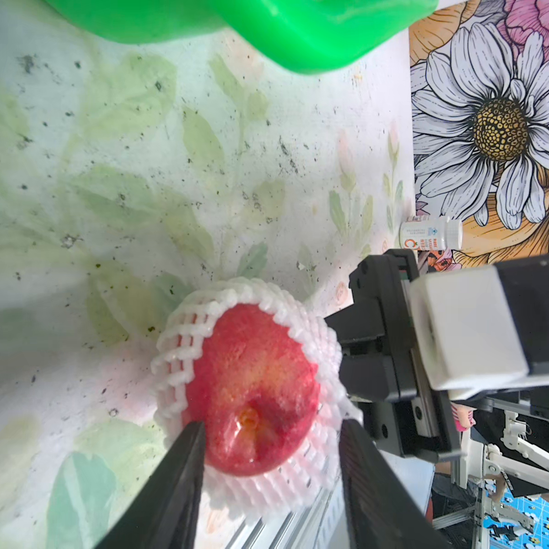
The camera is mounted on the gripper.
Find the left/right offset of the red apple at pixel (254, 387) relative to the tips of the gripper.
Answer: 0.8 centimetres left.
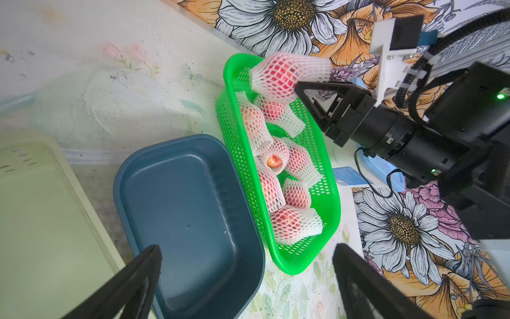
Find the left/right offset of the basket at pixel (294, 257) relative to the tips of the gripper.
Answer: 8.0 centimetres right.
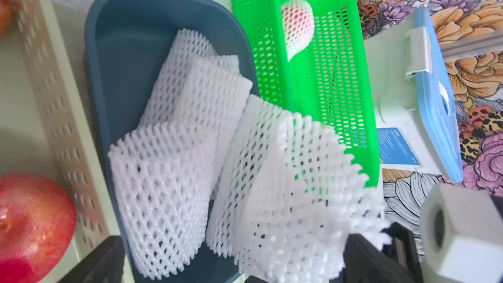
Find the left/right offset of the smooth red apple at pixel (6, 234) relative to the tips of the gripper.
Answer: 12.6 centimetres left.
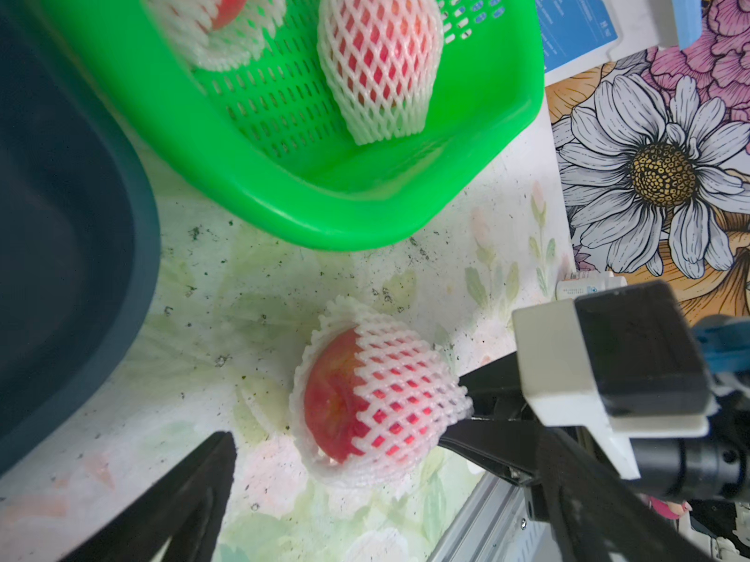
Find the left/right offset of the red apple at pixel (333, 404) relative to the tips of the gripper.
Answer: 2.6 centimetres left.
